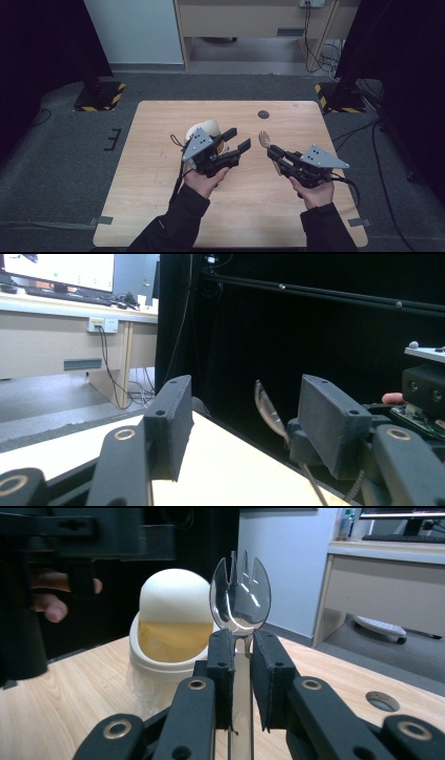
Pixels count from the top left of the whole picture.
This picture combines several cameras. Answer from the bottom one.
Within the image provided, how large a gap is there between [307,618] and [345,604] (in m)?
0.286

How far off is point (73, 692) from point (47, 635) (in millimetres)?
1025

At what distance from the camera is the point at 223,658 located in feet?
0.257

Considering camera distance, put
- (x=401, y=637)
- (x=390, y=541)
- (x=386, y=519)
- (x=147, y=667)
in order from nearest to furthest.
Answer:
(x=147, y=667)
(x=390, y=541)
(x=386, y=519)
(x=401, y=637)

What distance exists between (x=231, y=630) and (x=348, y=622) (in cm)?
223.7

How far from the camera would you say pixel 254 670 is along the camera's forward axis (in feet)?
0.298

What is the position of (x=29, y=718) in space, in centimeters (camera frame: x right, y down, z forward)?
(-31.4, 13.8, 36.8)

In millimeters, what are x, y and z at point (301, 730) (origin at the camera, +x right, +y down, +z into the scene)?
(23, 28, 65)

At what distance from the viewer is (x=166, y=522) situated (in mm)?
1497

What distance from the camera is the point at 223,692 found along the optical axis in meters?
0.076

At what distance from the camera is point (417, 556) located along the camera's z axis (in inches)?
43.57

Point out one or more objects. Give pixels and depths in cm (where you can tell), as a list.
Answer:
- small bin (175,631): 28.0 cm
- clear spork (240,596)

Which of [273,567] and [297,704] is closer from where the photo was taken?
[297,704]

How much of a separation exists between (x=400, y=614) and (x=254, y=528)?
110.5 cm

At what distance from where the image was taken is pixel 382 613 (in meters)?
1.315

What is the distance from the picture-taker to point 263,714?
0.080 meters

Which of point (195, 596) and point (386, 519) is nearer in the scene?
point (195, 596)

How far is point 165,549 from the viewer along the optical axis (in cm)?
15.9
